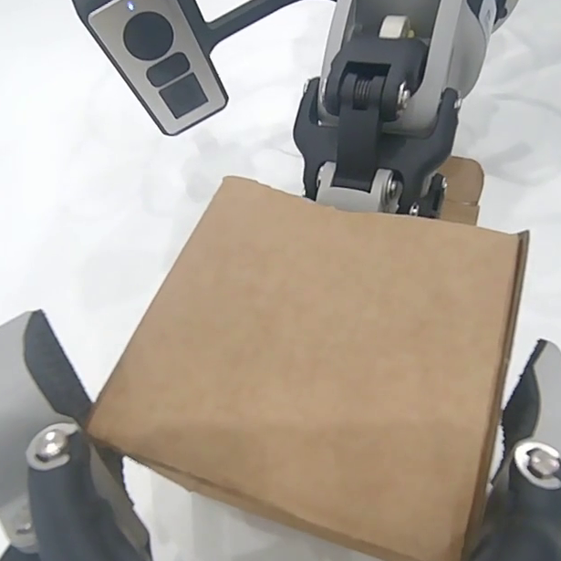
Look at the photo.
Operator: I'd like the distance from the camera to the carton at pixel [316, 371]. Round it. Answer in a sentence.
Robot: The depth is 9 centimeters.
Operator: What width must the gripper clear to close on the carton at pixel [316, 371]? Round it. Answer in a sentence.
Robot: I'd put it at 8 centimeters.
